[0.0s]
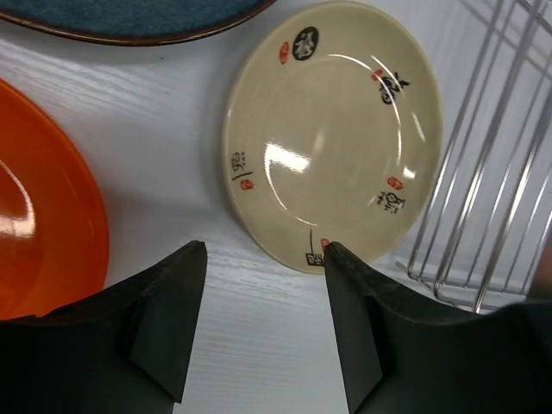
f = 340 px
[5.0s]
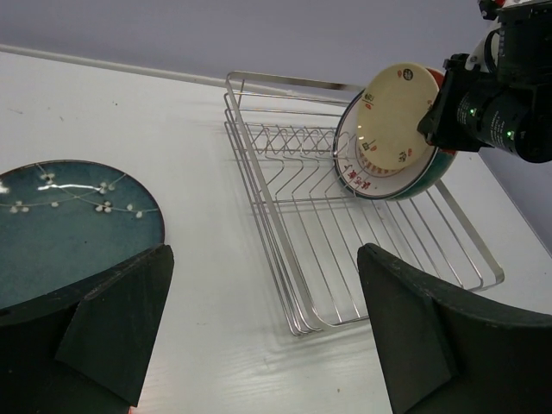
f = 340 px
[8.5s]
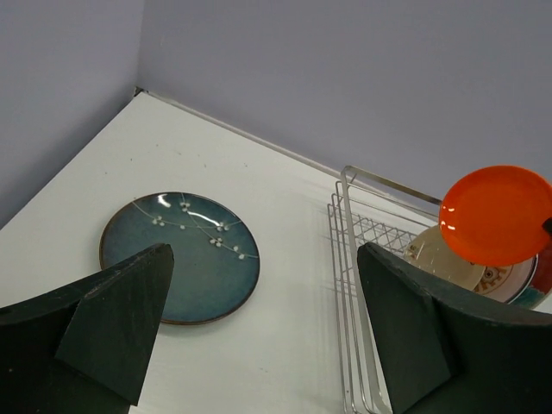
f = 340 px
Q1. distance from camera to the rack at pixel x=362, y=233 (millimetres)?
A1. 650 millimetres

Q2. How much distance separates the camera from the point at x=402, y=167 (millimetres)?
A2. 763 millimetres

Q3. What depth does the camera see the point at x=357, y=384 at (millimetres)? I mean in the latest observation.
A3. 452 millimetres

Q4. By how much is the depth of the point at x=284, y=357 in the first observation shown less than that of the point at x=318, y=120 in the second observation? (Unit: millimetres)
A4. 479 millimetres

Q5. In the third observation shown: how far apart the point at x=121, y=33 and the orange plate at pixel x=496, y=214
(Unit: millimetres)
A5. 650 millimetres

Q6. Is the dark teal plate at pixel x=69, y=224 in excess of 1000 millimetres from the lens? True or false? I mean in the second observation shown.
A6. False

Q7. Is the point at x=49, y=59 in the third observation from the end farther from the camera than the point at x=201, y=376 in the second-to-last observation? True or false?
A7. False

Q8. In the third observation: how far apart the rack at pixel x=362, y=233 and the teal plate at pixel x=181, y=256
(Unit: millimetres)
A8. 350 millimetres

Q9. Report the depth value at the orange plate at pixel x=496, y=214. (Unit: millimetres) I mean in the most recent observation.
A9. 479 millimetres

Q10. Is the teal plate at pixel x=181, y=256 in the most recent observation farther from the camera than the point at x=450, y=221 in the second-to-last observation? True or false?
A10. False

